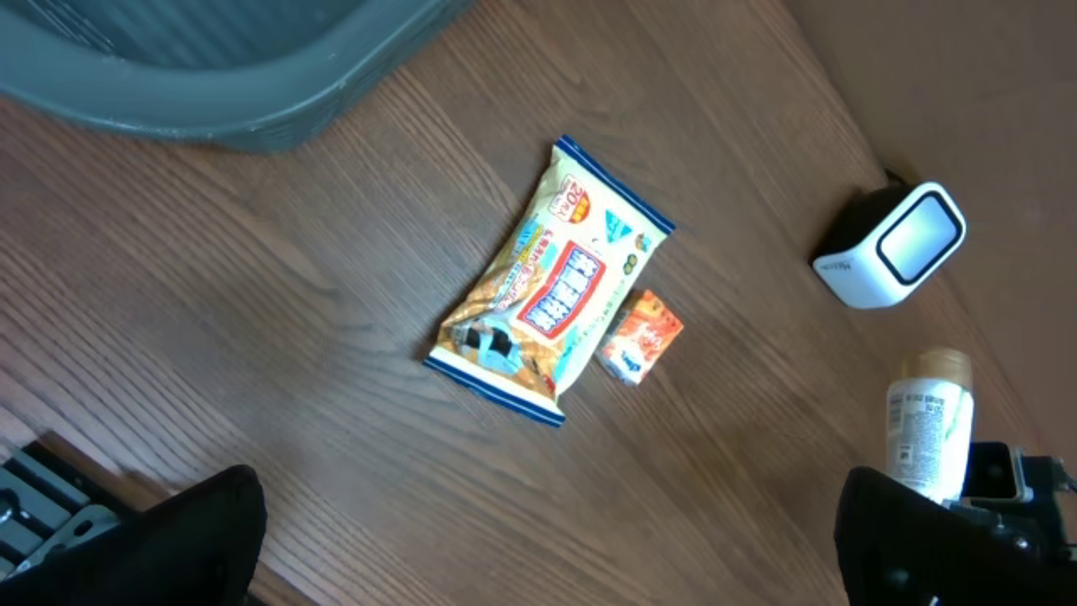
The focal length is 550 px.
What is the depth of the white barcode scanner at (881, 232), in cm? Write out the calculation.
Actual size ≈ 10.4 cm
Opposite edges: (855, 204), (924, 278)
Apparent size = √((924 - 855)² + (278 - 204)²) = 101 px
Depth = focal length · actual size / apparent size = 550 · 10.4 / 101 = 56.6 cm
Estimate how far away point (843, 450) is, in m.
0.63
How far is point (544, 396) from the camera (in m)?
0.46
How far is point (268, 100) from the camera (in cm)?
29.3
